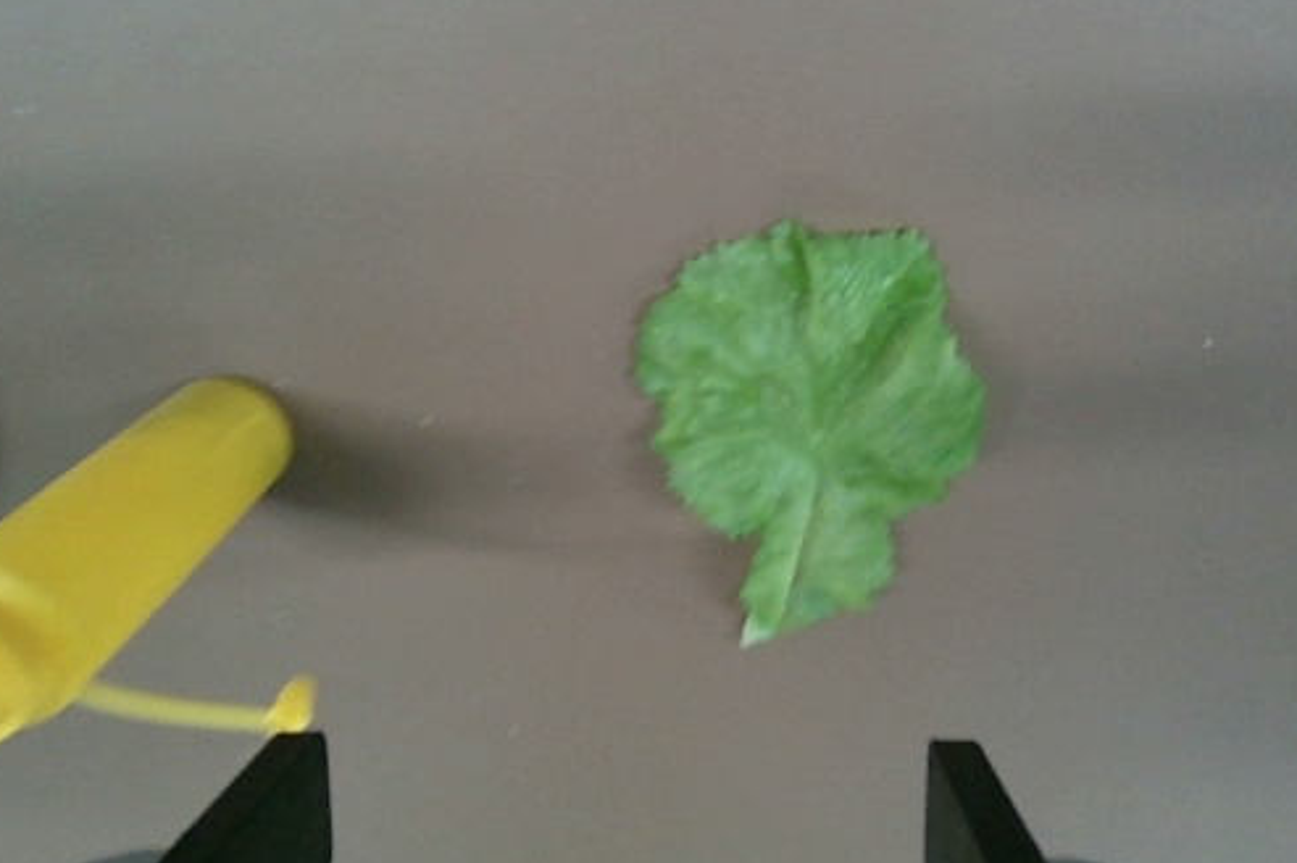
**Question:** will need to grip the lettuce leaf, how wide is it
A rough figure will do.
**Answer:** 0.11 meters

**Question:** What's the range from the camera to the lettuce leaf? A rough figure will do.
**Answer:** 0.35 meters

